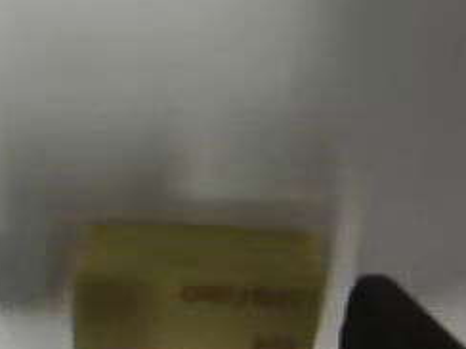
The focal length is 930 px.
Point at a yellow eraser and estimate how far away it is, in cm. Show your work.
Pixel: (188, 309)
Endpoints: (76, 303), (318, 318)
Span in the image = sqrt((318 - 76)^2 + (318 - 303)^2) = 242 px
Real span ≈ 3.0 cm
Distance from the camera = focal length * real span / span in the image = 930 * 3.0 / 242 = 11.5 cm
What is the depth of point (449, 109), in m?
0.110
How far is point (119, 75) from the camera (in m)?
0.109
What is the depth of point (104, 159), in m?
0.115
